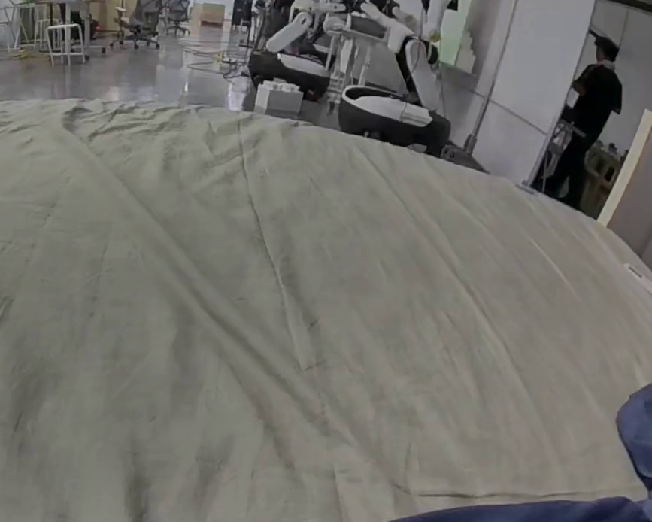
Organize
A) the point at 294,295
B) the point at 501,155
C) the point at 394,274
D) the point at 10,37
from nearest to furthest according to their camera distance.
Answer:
1. the point at 294,295
2. the point at 394,274
3. the point at 501,155
4. the point at 10,37

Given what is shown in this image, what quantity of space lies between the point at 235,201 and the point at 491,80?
3.532 metres

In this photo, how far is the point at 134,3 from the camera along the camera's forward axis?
5098 mm

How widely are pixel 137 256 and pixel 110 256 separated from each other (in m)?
0.021

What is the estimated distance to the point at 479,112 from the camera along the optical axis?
345.2 centimetres

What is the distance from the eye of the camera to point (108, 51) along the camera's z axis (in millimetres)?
4713

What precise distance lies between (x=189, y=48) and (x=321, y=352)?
6.060m

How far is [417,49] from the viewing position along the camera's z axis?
2.629 metres

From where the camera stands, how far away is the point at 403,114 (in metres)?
2.713

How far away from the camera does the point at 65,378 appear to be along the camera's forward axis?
0.202 m

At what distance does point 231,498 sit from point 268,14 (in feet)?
15.024

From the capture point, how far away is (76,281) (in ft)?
0.899

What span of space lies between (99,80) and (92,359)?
4.017 m

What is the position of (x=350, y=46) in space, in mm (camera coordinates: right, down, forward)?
(353, -1963, 3767)

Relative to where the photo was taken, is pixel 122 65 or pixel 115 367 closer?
pixel 115 367

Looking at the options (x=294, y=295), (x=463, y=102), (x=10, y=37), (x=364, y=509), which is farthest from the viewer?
(x=10, y=37)

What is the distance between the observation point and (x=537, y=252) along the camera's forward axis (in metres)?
0.675

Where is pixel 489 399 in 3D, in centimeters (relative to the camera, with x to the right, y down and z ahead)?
(13.3, 9.8, 31.9)

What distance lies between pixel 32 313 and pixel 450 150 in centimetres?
372.3

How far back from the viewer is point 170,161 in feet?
1.676

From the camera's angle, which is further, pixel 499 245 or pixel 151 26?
pixel 151 26

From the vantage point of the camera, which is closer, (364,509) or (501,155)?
(364,509)

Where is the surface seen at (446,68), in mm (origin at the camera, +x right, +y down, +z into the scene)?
(1241, -1841, 3920)
